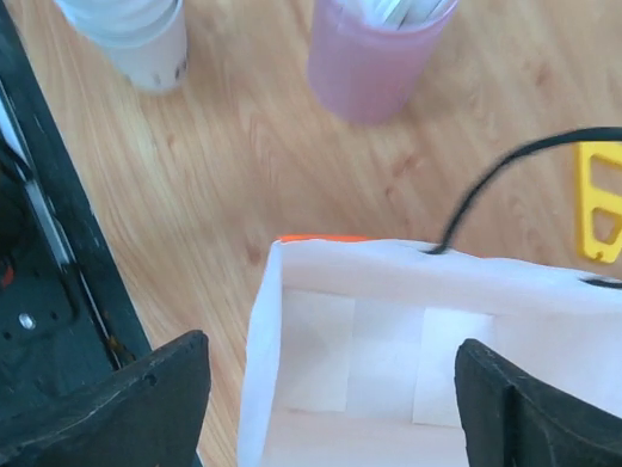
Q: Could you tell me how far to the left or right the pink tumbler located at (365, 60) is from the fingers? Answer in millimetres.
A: 15 millimetres right
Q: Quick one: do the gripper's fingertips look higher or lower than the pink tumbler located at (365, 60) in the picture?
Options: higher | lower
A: lower
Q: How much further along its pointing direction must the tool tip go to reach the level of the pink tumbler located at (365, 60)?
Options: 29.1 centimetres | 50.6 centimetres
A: 29.1 centimetres
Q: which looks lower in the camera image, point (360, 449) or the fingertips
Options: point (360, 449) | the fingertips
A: point (360, 449)
